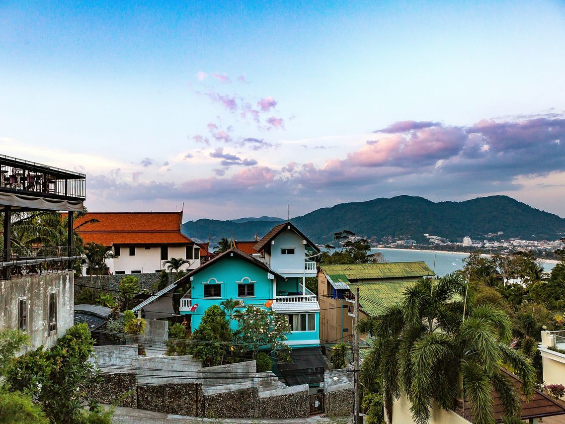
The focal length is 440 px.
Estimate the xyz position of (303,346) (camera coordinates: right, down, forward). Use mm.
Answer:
(1347, 8502, 27874)

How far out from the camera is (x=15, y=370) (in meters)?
15.6

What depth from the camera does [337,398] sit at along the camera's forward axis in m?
22.7

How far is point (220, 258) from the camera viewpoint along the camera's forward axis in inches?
1111

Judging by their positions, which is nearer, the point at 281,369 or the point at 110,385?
the point at 110,385

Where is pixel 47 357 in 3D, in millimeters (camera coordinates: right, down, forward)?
(-9351, 5777, 17571)

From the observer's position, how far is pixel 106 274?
41520 millimetres

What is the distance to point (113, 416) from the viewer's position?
64.2ft

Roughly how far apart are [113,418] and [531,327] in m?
27.5

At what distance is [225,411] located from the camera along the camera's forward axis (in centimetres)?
2145

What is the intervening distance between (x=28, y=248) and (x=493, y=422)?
22577 millimetres

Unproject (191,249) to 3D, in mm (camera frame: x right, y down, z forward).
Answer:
(-9391, 3838, 45369)

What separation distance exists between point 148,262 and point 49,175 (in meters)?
25.2

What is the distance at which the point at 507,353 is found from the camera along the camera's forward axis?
13792 mm

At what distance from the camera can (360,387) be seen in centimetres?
2327

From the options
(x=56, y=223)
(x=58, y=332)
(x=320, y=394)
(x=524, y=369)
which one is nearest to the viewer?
(x=524, y=369)

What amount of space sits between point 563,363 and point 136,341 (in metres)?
22.6

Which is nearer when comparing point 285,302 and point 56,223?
point 285,302

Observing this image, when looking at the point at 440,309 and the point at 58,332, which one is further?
the point at 58,332

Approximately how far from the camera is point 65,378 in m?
17.1

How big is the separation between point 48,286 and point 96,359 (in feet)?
14.4

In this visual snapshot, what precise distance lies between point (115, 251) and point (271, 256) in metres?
20.1

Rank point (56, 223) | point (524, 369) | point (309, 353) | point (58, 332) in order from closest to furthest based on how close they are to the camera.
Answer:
point (524, 369) → point (58, 332) → point (309, 353) → point (56, 223)
